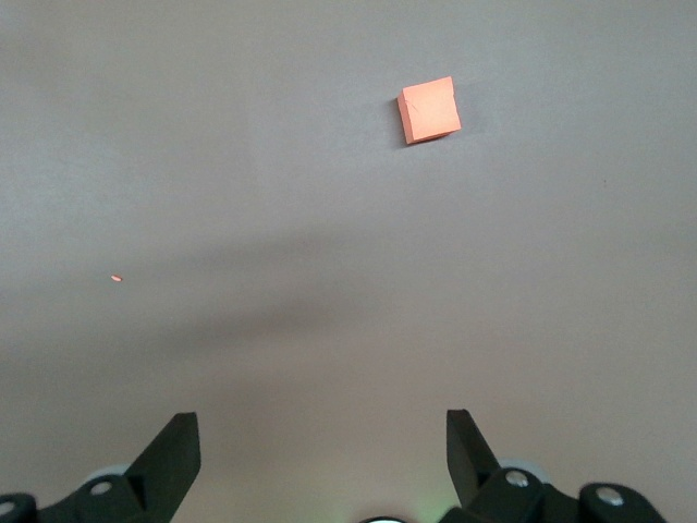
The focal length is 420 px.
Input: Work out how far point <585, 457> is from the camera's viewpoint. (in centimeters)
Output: Approx. 66.6 cm
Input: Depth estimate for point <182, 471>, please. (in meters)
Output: Approx. 0.135 m
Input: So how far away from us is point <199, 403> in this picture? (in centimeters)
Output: Approx. 64.2 cm
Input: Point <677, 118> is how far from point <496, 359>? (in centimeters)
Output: Approx. 41.0 cm
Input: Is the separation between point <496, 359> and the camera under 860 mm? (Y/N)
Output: Y
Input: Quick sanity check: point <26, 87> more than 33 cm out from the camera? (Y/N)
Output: Y
